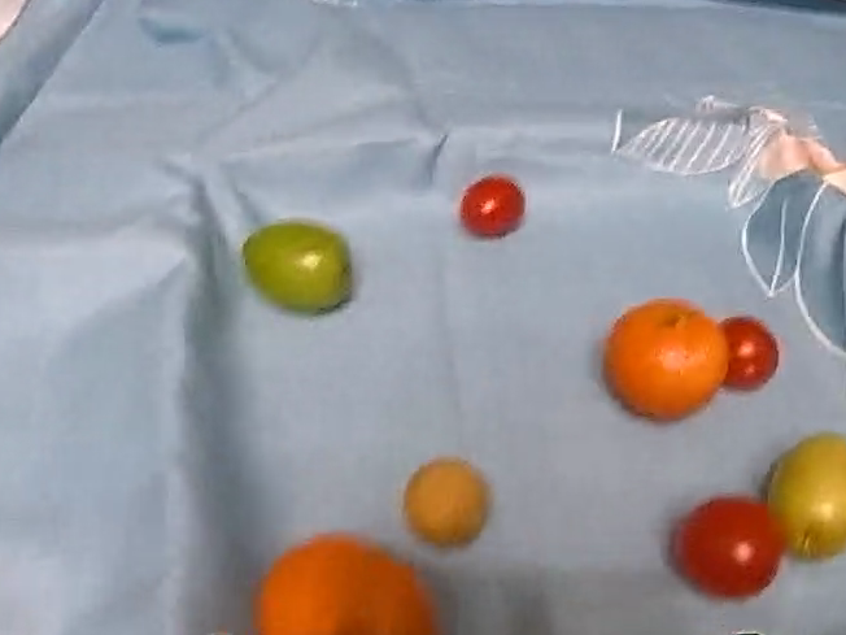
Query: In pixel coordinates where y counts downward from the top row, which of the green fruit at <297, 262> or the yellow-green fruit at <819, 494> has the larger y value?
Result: The yellow-green fruit.
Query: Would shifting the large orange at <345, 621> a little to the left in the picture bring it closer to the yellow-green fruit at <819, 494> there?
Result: No.
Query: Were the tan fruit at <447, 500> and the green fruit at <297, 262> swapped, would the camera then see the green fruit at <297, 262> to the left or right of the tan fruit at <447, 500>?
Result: Right.
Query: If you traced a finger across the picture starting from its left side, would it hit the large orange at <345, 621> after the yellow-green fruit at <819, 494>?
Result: No.
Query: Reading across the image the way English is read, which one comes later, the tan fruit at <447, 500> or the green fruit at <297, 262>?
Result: The tan fruit.
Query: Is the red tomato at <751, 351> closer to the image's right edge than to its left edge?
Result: Yes.
